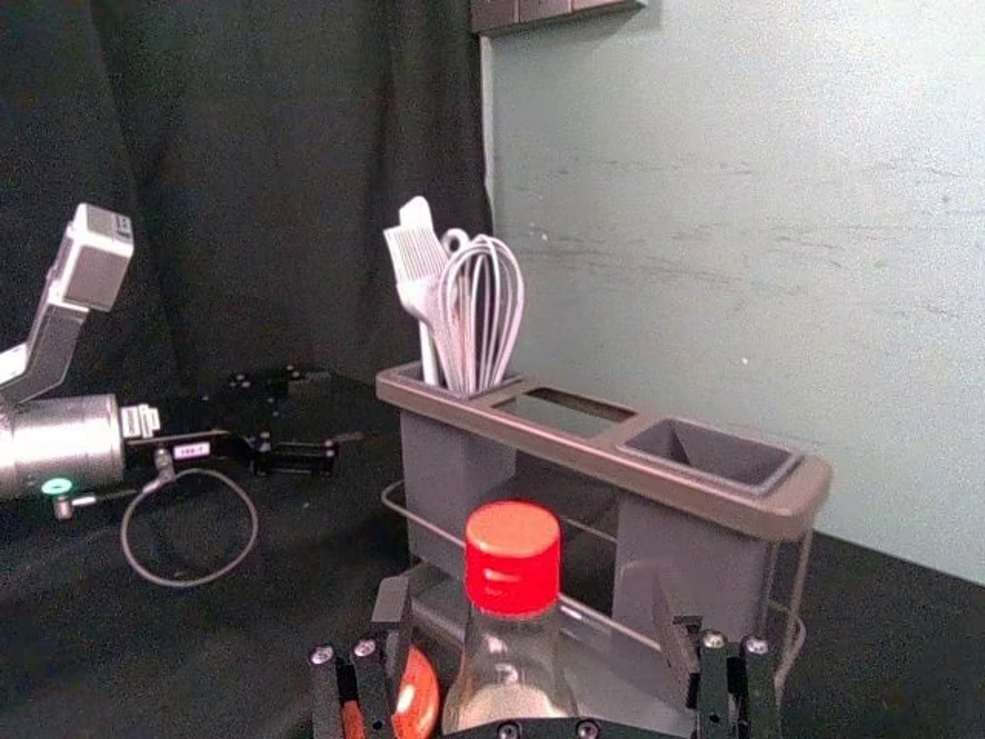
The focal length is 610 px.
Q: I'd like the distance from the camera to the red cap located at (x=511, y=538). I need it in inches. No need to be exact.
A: 7 inches
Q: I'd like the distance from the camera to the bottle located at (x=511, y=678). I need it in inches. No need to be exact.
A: 7 inches
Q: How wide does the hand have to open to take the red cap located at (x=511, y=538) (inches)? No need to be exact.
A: 1 inch
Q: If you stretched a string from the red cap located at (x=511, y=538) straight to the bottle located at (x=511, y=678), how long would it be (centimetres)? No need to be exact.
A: 4 centimetres
